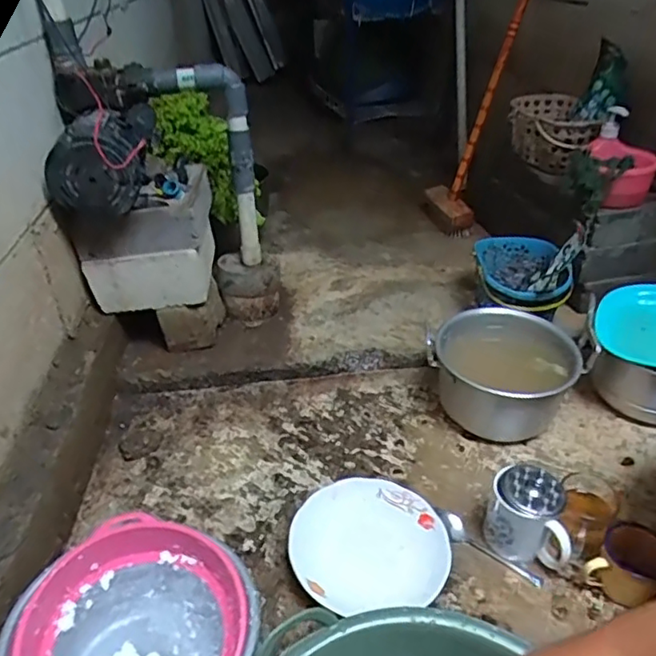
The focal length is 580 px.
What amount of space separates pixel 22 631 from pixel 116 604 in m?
0.095

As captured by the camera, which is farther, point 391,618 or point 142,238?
point 142,238

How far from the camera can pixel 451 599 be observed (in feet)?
2.292

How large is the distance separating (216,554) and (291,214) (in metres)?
1.043

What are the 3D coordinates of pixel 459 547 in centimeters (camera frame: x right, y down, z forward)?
(17.0, 28.4, 75.3)

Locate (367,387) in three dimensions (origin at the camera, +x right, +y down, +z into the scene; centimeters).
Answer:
(6.9, 10.3, 100.6)

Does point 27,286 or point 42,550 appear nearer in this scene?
point 42,550

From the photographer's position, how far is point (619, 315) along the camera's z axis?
0.939 metres

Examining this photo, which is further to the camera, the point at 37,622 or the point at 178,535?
the point at 178,535

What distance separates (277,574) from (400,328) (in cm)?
52.8

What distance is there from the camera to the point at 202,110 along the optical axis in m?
1.226

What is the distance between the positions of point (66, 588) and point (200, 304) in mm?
494

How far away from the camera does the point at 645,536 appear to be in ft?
2.239

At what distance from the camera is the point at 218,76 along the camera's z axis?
92.0cm

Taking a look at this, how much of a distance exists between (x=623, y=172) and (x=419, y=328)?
44.1 centimetres

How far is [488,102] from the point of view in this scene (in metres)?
1.349

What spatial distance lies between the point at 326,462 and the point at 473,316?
1.132ft

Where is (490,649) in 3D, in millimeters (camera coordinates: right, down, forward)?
(147, 292, 529)

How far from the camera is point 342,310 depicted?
3.795 feet

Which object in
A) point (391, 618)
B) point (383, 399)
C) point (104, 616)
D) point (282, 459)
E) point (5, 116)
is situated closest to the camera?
point (391, 618)

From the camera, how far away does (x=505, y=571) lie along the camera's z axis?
72.4 cm

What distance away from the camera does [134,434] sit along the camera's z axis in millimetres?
906

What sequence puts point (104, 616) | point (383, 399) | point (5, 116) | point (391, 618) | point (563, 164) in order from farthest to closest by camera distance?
point (563, 164) > point (383, 399) > point (5, 116) > point (104, 616) > point (391, 618)
